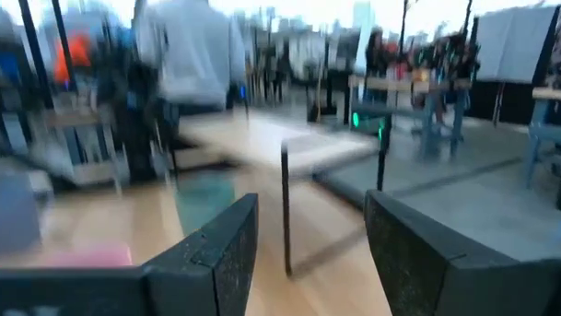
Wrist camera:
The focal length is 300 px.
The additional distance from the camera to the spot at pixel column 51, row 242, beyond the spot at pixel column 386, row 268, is 0.402 meters.
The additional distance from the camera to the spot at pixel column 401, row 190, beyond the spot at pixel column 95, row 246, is 2.026 meters.
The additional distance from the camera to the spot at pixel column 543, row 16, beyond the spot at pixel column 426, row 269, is 3.684 meters.
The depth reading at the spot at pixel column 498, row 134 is 3.993 meters.
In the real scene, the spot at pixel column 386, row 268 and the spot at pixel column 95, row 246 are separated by 0.520 meters, point to point.
